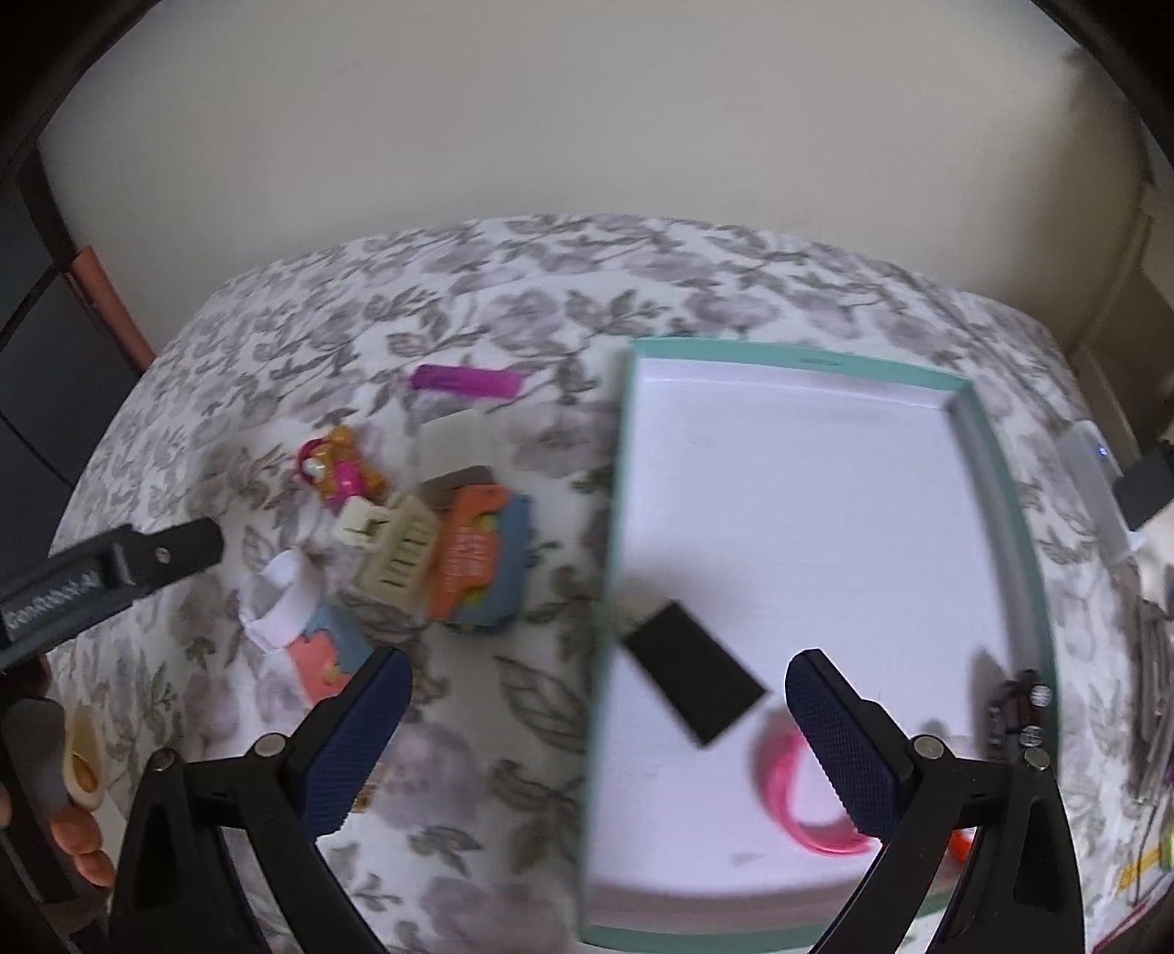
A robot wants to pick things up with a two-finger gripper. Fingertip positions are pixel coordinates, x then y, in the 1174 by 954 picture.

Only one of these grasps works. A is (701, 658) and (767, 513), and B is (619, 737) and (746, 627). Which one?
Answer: B

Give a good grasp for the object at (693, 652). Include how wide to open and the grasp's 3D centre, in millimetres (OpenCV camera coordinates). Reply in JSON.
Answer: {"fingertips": [[633, 720], [732, 640]], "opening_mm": 51, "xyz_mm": [35, 64, 169]}

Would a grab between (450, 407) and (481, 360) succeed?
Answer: Yes

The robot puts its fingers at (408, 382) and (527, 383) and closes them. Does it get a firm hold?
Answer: Yes

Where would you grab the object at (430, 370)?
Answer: [[451, 403], [475, 363]]

